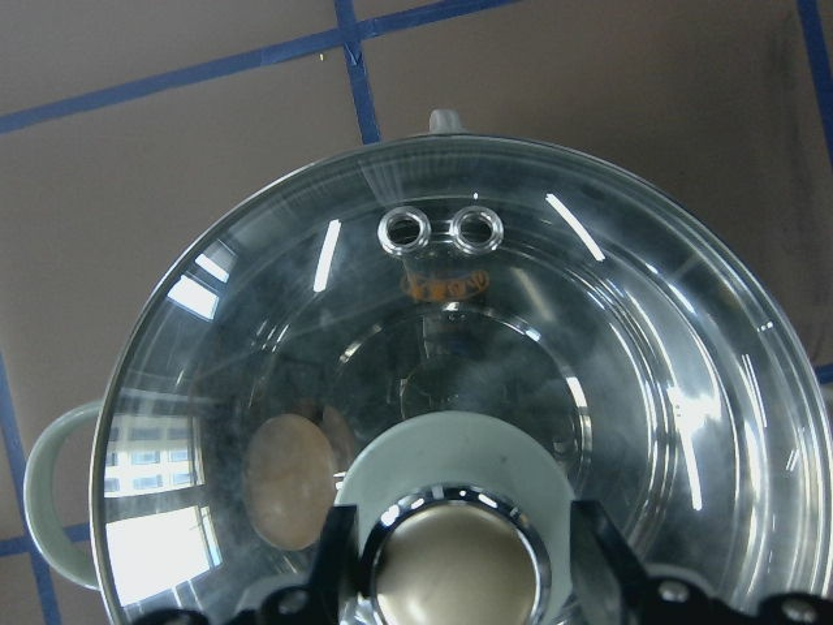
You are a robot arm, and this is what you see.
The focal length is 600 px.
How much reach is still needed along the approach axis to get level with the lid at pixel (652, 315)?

4.8 centimeters

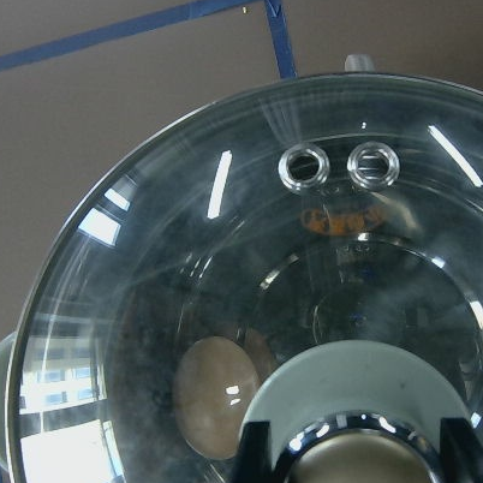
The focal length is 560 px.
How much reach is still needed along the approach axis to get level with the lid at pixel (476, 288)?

11.2 centimeters

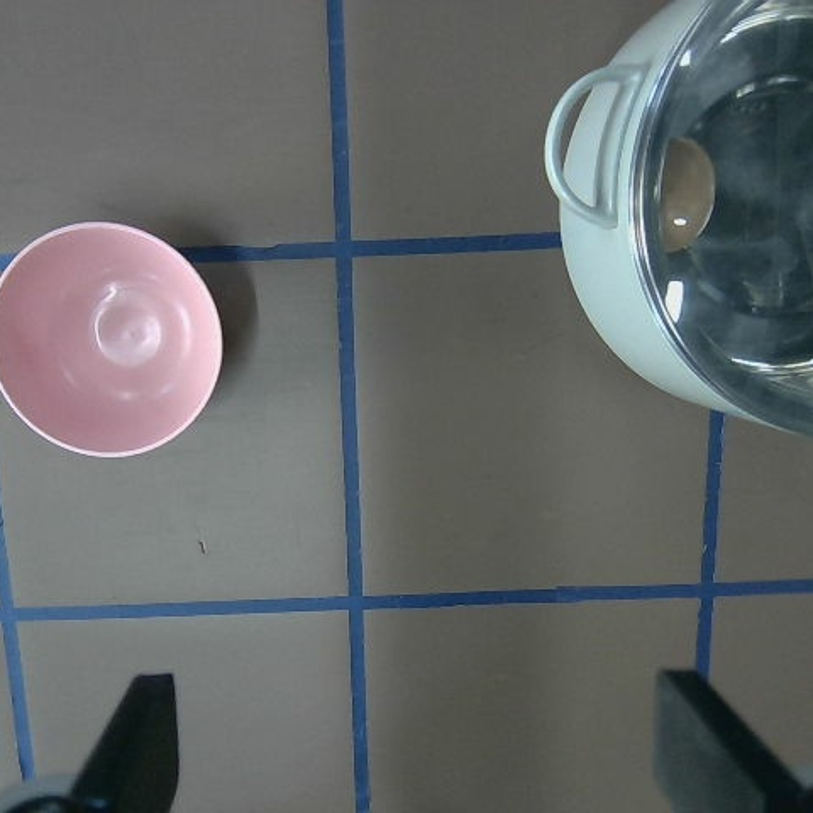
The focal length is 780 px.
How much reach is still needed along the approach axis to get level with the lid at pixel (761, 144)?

30.6 centimeters

